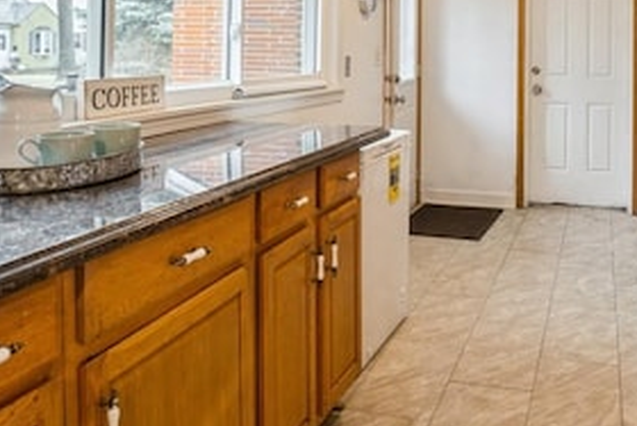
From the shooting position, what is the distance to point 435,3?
547cm

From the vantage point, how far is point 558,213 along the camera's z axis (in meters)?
5.29

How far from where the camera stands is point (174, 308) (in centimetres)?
150

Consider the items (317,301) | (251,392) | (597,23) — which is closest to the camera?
(251,392)

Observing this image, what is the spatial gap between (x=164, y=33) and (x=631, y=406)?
79.6 inches

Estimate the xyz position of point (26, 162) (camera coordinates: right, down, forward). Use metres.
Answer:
(-0.57, -0.11, 1.57)

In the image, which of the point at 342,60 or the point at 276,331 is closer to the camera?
the point at 276,331

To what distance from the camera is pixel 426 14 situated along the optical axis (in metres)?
5.51

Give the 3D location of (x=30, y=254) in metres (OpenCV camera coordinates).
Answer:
(-0.40, 0.05, 1.13)

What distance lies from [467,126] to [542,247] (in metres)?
1.39

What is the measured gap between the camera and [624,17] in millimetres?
5063

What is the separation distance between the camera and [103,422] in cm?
132

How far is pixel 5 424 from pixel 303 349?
3.64 feet

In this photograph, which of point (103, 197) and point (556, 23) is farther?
point (556, 23)

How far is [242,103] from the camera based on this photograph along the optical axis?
10.1ft

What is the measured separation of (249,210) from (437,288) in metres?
2.16

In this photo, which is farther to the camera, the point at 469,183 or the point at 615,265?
the point at 469,183

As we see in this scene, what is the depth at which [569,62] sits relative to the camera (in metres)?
5.28

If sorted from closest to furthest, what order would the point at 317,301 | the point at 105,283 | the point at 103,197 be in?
the point at 105,283
the point at 103,197
the point at 317,301

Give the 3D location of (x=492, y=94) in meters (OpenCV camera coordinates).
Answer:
(1.28, -0.87, 5.44)

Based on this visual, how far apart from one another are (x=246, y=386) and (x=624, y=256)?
10.1ft

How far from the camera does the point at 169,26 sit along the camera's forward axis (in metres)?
2.68

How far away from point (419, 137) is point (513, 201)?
2.73ft
